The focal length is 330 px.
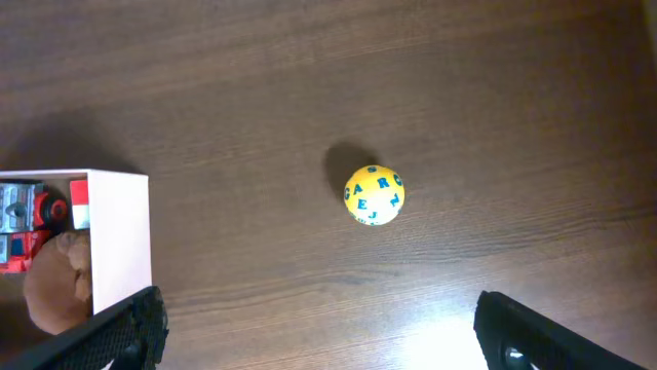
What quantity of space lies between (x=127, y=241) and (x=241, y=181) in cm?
13.6

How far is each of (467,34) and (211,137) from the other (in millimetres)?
345

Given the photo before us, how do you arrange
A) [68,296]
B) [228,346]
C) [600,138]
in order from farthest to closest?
[600,138] → [228,346] → [68,296]

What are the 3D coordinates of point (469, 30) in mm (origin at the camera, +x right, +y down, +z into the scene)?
(183, -195, 420)

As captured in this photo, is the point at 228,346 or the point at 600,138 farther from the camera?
the point at 600,138

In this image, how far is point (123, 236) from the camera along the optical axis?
345 mm

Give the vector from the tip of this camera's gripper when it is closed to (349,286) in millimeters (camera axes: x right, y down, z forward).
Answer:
(29, 89, 307)

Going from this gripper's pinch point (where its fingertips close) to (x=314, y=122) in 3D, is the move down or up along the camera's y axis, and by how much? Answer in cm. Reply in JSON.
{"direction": "up", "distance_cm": 10.9}

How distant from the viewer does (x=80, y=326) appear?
68 millimetres

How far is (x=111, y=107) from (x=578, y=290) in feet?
2.028

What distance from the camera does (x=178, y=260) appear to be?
396mm

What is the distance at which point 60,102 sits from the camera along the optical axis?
39.8cm

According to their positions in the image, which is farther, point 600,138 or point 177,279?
point 600,138

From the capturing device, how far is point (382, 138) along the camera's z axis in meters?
0.410

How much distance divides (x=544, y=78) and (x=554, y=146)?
88 mm

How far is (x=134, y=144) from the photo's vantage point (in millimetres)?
399

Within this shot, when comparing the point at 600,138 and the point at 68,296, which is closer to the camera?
the point at 68,296

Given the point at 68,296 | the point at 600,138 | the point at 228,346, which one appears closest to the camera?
the point at 68,296

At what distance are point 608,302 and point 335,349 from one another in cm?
34.6

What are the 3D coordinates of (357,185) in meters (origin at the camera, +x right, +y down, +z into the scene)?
(0.034, 0.002, 0.351)

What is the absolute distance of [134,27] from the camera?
0.405 metres

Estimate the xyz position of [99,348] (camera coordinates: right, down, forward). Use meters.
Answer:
(-0.046, 0.033, 0.066)

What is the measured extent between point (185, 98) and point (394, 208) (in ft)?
0.921

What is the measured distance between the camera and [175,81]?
1.326 ft

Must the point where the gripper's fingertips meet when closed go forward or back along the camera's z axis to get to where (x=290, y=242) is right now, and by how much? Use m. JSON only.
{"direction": "forward", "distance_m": 0.307}

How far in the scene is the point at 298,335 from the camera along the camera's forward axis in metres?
0.398

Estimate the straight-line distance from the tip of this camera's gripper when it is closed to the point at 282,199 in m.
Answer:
0.313
